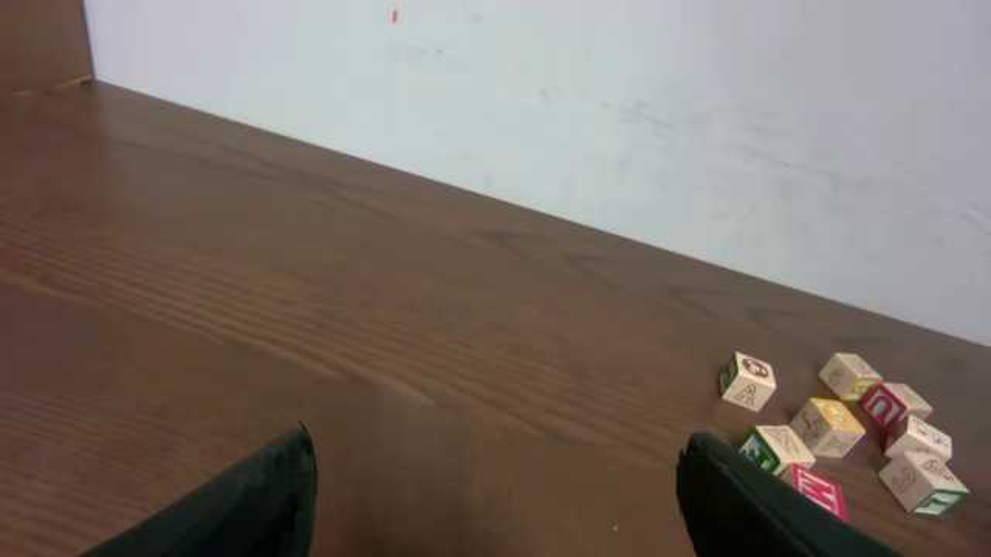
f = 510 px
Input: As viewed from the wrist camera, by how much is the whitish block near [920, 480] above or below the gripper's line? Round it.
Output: down by 20 cm
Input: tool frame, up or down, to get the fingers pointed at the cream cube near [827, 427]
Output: down
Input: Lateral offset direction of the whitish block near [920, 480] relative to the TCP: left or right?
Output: right
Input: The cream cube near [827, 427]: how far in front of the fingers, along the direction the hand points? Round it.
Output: 20 cm
